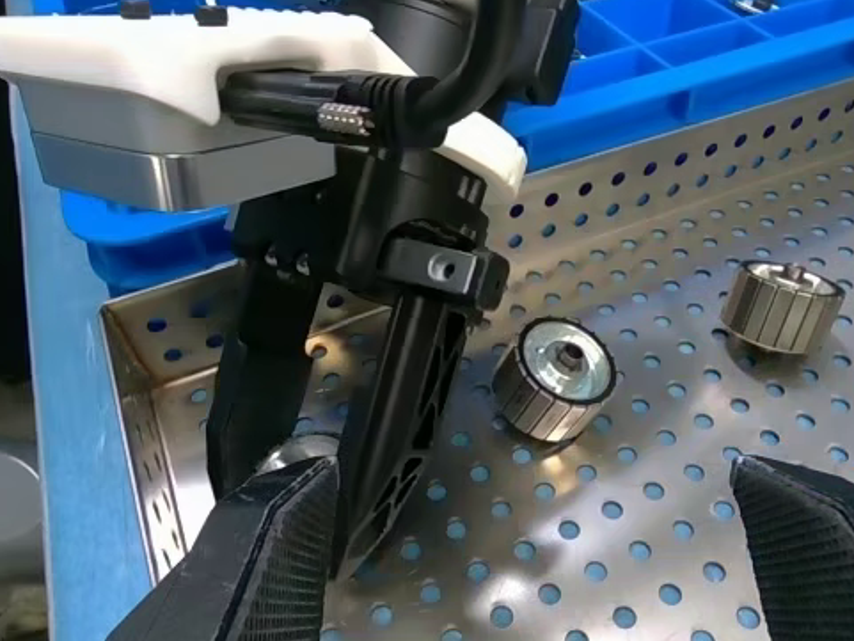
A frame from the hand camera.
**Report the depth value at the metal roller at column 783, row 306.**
Around 221 millimeters.

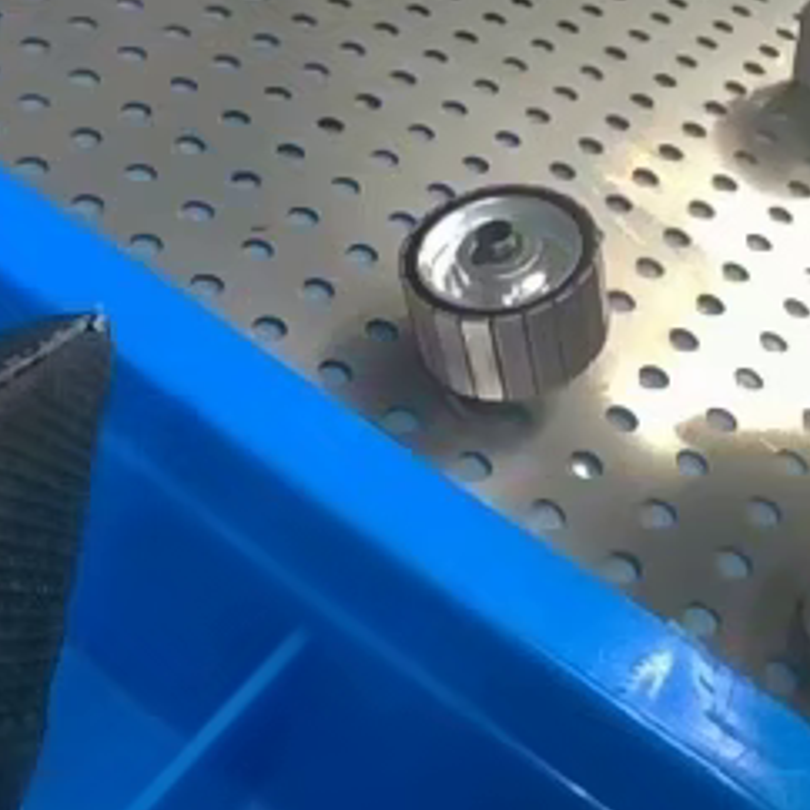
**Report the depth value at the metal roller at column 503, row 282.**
Around 226 millimeters.

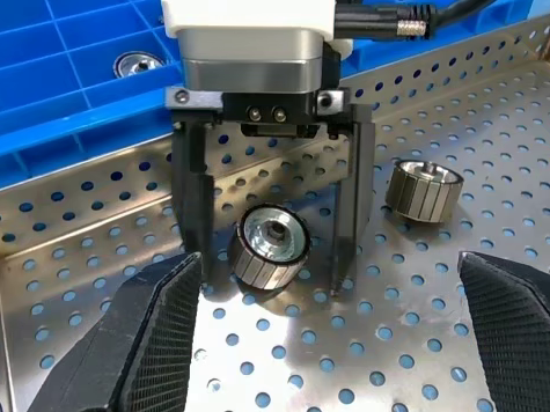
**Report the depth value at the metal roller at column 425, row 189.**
Around 214 millimeters.

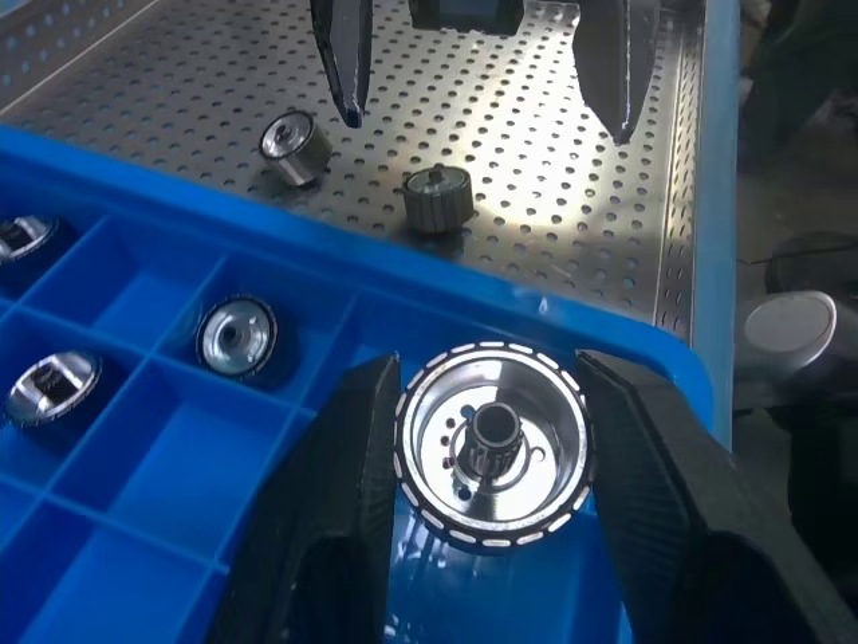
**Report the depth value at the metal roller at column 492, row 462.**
Around 94 millimeters.

